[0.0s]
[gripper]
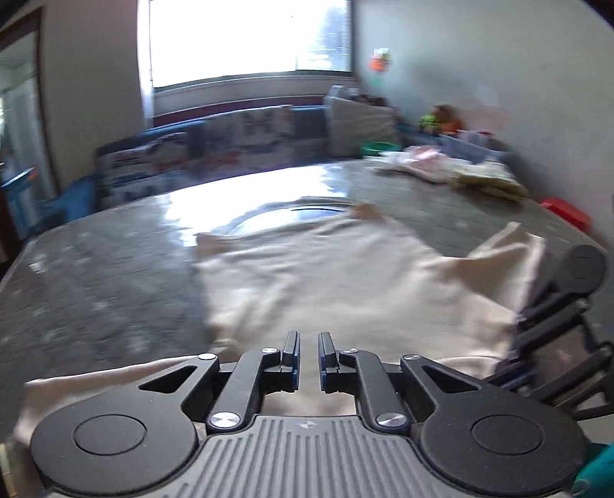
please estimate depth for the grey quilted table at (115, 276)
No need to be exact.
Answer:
about 323 mm
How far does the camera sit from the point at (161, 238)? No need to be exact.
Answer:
about 400 mm
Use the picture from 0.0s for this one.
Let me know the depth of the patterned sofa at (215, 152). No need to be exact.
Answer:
about 1661 mm
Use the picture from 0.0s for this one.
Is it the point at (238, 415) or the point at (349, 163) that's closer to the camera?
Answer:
the point at (238, 415)
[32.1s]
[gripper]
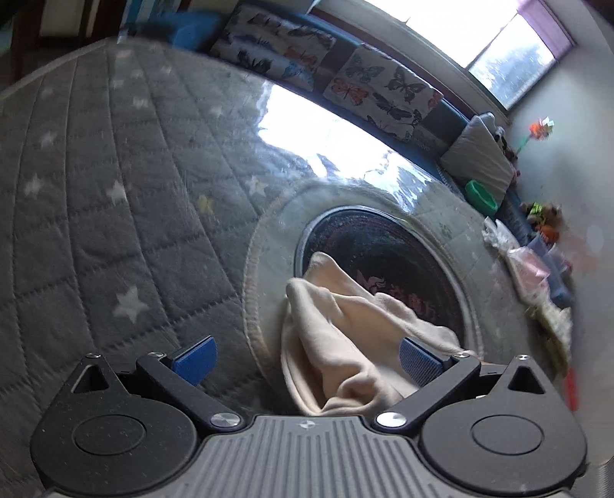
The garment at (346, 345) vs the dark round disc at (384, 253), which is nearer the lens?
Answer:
the garment
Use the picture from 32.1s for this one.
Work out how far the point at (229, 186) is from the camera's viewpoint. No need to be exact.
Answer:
about 252 mm
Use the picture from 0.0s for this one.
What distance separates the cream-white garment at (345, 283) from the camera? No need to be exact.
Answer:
about 309 mm
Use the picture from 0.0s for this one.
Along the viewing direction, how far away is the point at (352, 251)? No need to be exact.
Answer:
about 359 mm
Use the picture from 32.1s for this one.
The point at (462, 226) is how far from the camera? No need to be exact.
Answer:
about 476 mm
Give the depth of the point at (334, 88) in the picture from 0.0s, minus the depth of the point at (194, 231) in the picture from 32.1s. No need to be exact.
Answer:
1796 mm
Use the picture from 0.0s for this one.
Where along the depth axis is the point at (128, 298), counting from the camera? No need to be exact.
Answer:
about 288 mm
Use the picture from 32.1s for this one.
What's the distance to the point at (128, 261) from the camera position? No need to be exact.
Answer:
about 170 mm
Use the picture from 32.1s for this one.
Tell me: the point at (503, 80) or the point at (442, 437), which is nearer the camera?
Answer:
the point at (442, 437)
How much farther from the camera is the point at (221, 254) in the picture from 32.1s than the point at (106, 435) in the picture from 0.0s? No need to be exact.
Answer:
169 mm
